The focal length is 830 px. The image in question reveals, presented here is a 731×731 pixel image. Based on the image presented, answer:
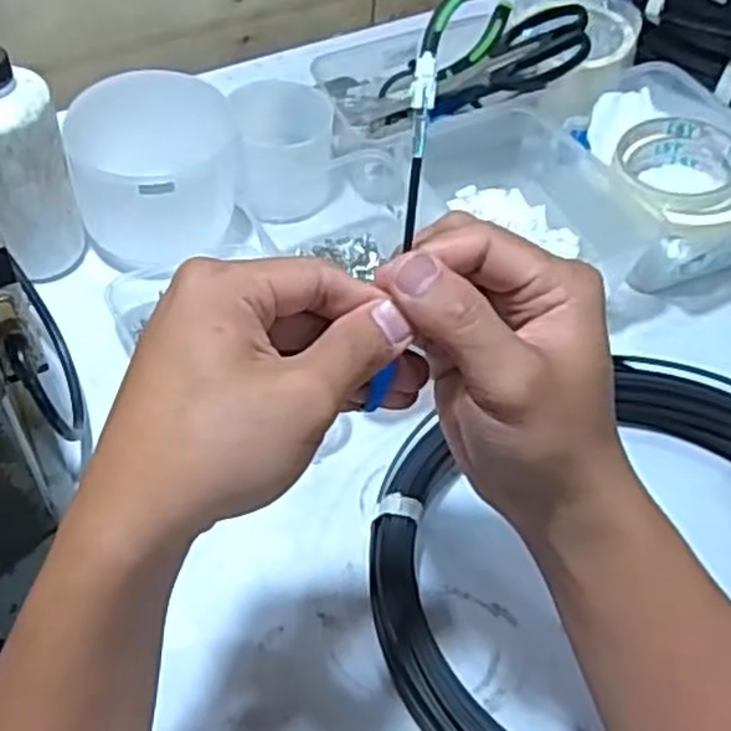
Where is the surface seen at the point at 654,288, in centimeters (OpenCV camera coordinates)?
(20.0, -5.1, 64.7)

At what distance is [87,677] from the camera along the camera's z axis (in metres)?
0.25

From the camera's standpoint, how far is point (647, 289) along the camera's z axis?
645 millimetres

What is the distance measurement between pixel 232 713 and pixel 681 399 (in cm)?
34.5

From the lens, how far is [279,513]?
1.657ft

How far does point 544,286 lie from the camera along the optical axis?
0.32 metres

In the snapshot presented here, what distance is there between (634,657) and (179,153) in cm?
45.8

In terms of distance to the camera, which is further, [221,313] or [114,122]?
[114,122]

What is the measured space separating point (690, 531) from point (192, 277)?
0.39 meters

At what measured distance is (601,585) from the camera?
13.06 inches

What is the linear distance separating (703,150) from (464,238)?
0.40m

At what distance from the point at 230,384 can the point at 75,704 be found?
0.379 ft

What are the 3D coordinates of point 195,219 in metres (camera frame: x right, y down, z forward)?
(-0.134, -0.109, 0.633)

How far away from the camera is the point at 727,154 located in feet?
2.09

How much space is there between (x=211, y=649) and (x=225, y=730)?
46mm

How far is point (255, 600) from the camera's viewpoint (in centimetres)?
46.5

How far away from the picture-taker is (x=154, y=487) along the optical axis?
251 mm

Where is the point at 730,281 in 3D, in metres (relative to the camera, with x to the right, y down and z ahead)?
(0.255, -0.056, 0.657)

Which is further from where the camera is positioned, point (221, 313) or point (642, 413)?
point (642, 413)

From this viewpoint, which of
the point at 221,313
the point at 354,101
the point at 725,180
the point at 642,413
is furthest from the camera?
the point at 354,101

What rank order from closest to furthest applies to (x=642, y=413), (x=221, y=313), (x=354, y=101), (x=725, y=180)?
1. (x=221, y=313)
2. (x=642, y=413)
3. (x=725, y=180)
4. (x=354, y=101)

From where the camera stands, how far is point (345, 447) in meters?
0.54
